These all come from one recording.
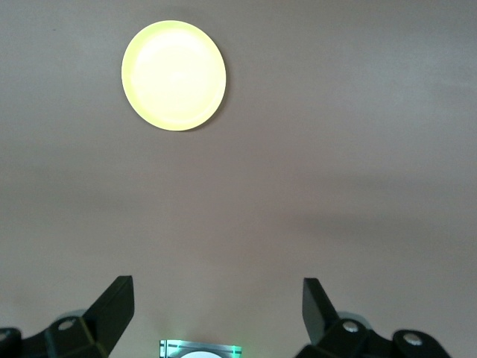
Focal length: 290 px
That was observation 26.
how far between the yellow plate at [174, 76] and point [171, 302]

480 millimeters

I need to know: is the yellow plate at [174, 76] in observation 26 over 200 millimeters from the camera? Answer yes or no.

Yes

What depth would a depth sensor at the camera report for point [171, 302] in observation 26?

643 millimeters

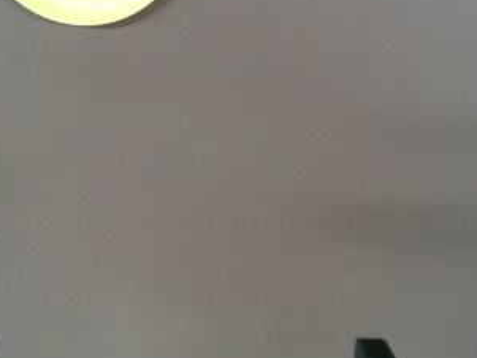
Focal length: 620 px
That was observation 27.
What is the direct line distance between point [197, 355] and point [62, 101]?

292 millimeters

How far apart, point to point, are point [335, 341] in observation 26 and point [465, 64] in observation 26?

606 millimeters

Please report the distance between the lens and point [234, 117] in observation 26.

538 millimeters

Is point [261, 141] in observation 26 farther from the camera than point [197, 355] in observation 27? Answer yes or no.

No

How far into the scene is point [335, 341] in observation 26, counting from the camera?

97 millimeters

